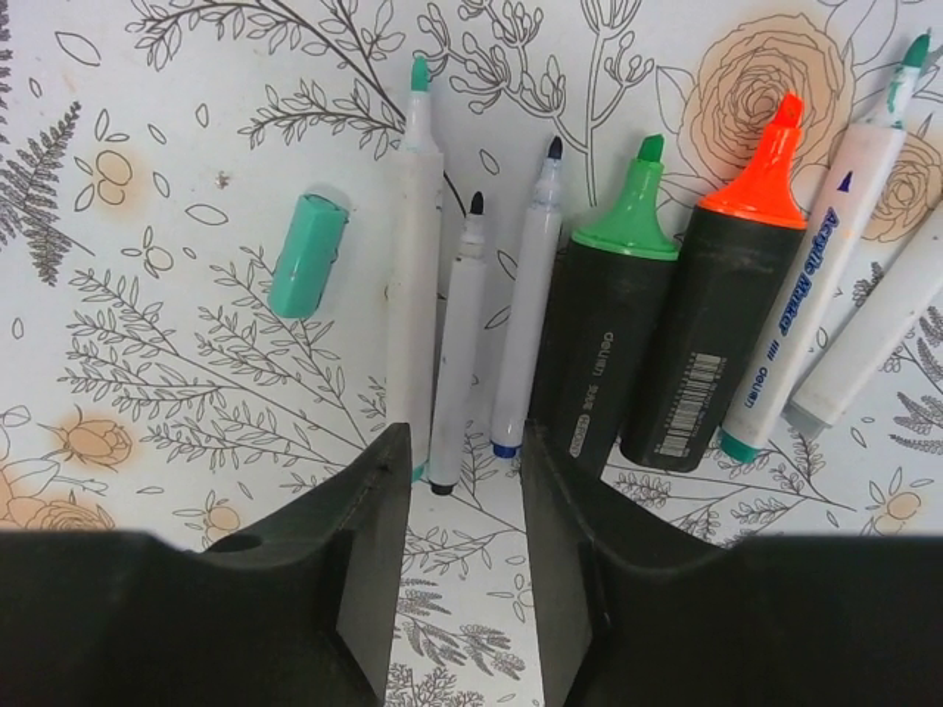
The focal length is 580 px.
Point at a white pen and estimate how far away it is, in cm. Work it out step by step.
Location: (541, 221)
Edge pixels: (503, 457), (557, 138)
Size in the image = sqrt((557 - 503)^2 + (457 - 138)^2) = 324 px
True size: about 8.7 cm
Distance = focal length * true size / size in the image = 580 * 8.7 / 324 = 15.6 cm
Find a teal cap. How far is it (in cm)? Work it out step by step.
Location: (313, 242)
Edge pixels: (287, 317), (327, 198)
Size in the image = sqrt((327 - 287)^2 + (317 - 198)^2) = 126 px
True size: about 3.2 cm
Distance = focal length * true size / size in the image = 580 * 3.2 / 126 = 14.7 cm
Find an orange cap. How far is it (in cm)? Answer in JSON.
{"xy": [758, 195], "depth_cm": 13.4}
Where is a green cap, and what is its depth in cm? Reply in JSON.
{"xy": [626, 231], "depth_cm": 13.8}
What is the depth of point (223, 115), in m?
0.140
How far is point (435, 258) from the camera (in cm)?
14.9
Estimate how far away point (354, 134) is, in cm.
14.2
